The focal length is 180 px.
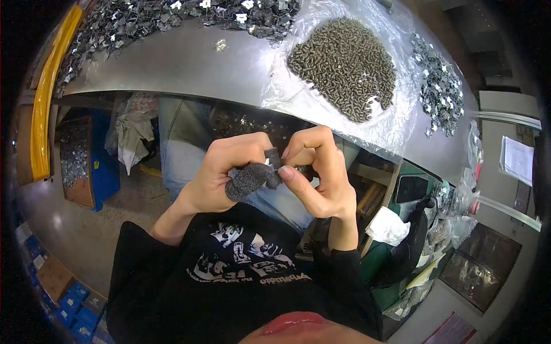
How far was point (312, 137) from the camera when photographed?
0.492 feet

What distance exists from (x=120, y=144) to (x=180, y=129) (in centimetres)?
32.4

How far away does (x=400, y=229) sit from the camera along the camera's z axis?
369 mm

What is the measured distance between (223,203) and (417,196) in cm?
51.2

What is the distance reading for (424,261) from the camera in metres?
0.447

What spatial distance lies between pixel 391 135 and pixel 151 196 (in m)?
1.228

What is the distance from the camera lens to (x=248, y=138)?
170 millimetres

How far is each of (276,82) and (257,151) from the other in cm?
17.3

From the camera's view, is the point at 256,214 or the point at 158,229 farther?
the point at 256,214

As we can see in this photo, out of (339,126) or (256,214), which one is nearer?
(339,126)

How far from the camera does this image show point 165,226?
0.830 feet

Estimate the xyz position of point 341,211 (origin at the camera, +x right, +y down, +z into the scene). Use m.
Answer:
(0.089, 0.049, 0.230)

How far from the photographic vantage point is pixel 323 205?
18.8 cm

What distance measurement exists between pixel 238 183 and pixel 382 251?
1.580 feet

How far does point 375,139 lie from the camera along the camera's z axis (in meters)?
0.319

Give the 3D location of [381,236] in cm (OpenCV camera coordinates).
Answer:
(27.5, 15.9, 38.8)

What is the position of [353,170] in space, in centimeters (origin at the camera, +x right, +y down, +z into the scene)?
(26.9, -2.2, 58.9)

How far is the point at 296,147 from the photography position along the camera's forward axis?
0.155 meters

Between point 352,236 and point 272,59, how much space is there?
0.364 m

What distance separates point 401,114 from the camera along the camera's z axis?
316 mm
